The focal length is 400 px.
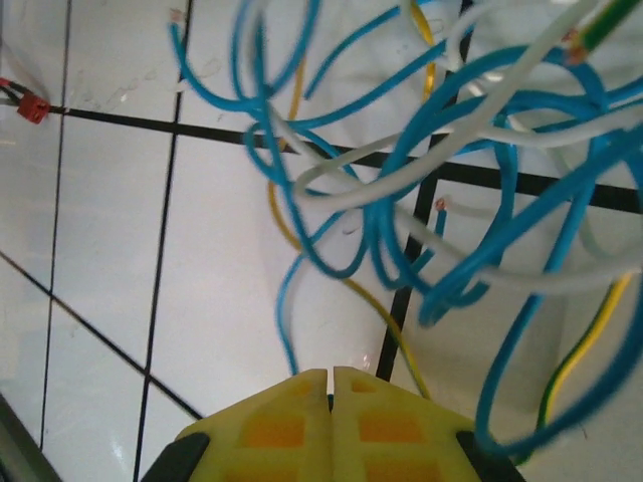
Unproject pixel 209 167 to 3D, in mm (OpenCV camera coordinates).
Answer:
(-38, -26, 134)

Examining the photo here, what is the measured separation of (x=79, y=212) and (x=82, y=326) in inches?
2.26

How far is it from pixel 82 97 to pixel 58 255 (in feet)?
0.276

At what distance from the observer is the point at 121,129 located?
16.8cm

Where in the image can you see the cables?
(423, 200)

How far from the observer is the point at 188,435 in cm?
6.4

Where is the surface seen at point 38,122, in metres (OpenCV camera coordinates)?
(-0.151, -0.066, 0.210)

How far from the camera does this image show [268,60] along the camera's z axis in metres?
0.116

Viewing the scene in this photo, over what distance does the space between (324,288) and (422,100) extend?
0.174 ft

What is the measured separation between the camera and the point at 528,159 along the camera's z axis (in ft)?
0.253

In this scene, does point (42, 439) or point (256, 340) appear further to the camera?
point (42, 439)

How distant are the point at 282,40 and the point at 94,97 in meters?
0.115

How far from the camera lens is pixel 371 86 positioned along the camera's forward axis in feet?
0.318

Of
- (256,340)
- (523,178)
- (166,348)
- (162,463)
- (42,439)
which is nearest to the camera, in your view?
(162,463)

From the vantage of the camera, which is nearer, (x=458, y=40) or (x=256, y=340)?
(x=458, y=40)

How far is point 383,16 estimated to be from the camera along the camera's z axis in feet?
0.307

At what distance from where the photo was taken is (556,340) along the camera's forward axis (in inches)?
2.98

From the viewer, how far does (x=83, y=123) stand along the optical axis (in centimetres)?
18.8
